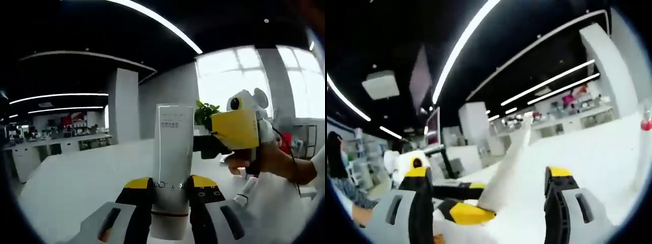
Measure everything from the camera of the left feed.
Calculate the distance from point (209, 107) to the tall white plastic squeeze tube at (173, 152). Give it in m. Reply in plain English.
Around 1.03 m.
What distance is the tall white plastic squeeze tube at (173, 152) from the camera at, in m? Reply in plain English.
It's roughly 0.11 m from the lens.
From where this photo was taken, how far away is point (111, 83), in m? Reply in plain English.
Somewhere near 2.69 m.
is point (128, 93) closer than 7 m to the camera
Yep
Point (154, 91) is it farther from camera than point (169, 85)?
Yep
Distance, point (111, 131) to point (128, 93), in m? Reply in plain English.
I'd say 1.18 m.
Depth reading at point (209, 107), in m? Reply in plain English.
Its depth is about 1.02 m.
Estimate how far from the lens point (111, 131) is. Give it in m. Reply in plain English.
About 2.75 m from the camera.
